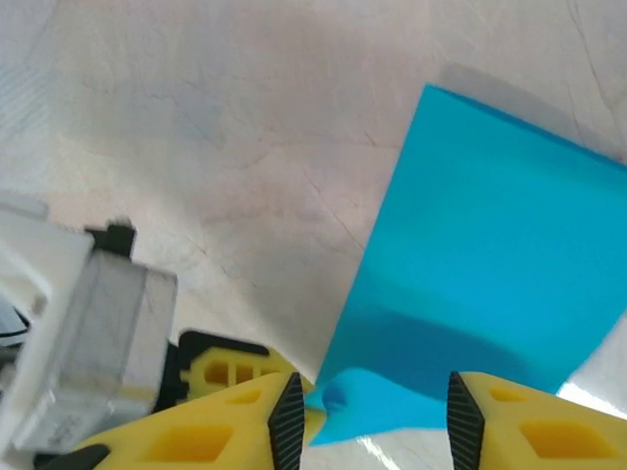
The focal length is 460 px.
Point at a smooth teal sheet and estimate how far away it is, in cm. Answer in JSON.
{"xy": [516, 241], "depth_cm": 16.3}
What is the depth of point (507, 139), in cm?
16.2
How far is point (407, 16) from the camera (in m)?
0.18
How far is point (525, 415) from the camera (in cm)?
7.0
